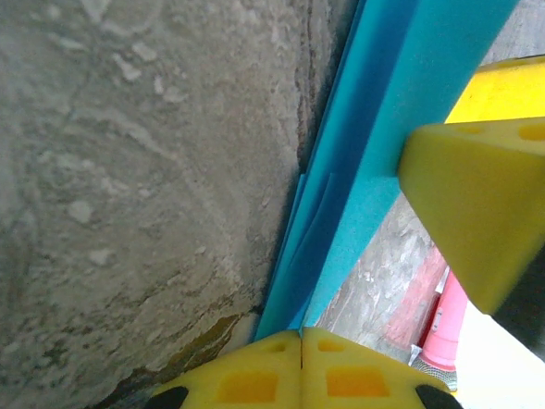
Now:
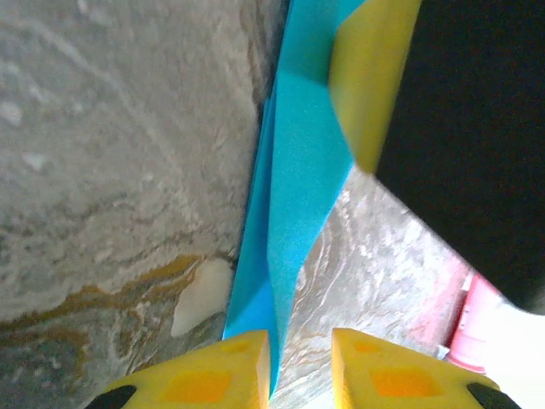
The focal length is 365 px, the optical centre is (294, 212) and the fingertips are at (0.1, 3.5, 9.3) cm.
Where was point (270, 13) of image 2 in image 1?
[321, 66]
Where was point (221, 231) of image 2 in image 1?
[258, 287]
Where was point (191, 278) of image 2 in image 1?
[228, 338]
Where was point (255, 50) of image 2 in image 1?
[305, 105]
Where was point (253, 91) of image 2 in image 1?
[299, 145]
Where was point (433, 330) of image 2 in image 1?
[407, 331]
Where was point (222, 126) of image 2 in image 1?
[269, 186]
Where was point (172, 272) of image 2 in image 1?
[212, 336]
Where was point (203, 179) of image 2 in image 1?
[247, 240]
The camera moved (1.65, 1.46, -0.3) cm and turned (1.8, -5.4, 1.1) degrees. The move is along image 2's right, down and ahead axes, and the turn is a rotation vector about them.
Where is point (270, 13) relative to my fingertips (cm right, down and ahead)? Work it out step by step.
Same point in image 1: (321, 66)
Lens distortion: small
Corrected for the turn = (321, 66) rotated by (-1.8, 5.4, -1.1) degrees = (353, 77)
Disparity in x = 353 - 270 = 83 px
Pixels from centre = 353 - 294 = 59 px
Depth = (focal length * move right - pixels from centre * move ahead) / disparity = (365 * 1.65 - 59 * (-0.3)) / 83 = (602.25 - (-17.7)) / 83 = 619.95 / 83 = 7.5 cm
Right of the camera = (x - centre x) * depth / focal length = (270 - 294) * 7.5 / 365 = -0.5 cm
Down from the camera = (y - centre y) * depth / focal length = (13 - 212) * 7.5 / 365 = -4.1 cm
Offset = (right, down, depth) - fingertips = (-0.5, -4.1, 7.5) - (0.1, 3.5, 9.3) = (-0.6, -7.6, -1.8) cm
Would closing now pinch that exact spot? no
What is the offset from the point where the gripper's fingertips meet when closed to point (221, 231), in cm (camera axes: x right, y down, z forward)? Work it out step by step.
Same point in image 1: (258, 287)
Lens distortion: small
Corrected for the turn = (258, 287) rotated by (-1.8, 5.4, -1.1) degrees = (294, 299)
Disparity in x = 294 - 221 = 73 px
Pixels from centre = 294 - 294 = 0 px
Depth = (focal length * move right - pixels from centre * move ahead) / disparity = (365 * 1.65 - 0 * (-0.3)) / 73 = (602.25 - 0) / 73 = 602.25 / 73 = 8.2 cm
Right of the camera = (x - centre x) * depth / focal length = (221 - 294) * 8.2 / 365 = -1.6 cm
Down from the camera = (y - centre y) * depth / focal length = (231 - 212) * 8.2 / 365 = 0.4 cm
Offset = (right, down, depth) - fingertips = (-1.6, 0.4, 8.2) - (0.1, 3.5, 9.3) = (-1.7, -3.1, -1.1) cm
Would closing now pinch that exact spot? no
